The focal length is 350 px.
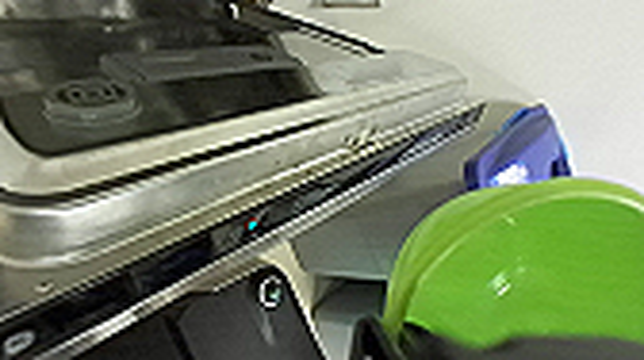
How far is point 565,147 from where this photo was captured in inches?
34.49

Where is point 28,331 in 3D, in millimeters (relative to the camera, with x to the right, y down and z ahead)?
(-136, 70, 161)

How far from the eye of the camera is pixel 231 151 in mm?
231

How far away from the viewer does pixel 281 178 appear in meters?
0.266

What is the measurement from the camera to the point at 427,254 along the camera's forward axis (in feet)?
0.492

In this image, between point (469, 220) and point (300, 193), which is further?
point (300, 193)

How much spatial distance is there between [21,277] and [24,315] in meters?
0.020

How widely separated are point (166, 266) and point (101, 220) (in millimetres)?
46

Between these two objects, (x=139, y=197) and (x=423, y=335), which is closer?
(x=423, y=335)

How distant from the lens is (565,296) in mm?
162

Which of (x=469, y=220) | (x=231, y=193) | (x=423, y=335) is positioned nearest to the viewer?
(x=423, y=335)

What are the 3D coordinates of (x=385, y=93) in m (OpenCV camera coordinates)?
(0.066, -0.091, 0.365)

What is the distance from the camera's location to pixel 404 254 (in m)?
0.159

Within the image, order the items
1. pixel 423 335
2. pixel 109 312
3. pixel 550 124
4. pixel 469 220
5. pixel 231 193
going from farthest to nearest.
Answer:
pixel 550 124 > pixel 231 193 > pixel 109 312 > pixel 469 220 > pixel 423 335

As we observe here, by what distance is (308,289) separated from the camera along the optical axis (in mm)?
1096

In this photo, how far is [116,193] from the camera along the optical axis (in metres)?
0.180

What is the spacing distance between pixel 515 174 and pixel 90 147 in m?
0.620

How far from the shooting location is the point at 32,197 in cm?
16.4

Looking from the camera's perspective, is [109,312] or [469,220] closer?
[469,220]

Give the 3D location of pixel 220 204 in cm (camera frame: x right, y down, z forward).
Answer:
(-6.7, 1.6, 23.1)

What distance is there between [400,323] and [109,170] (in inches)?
6.46

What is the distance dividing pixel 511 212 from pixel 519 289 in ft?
0.145

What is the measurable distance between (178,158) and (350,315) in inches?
35.48
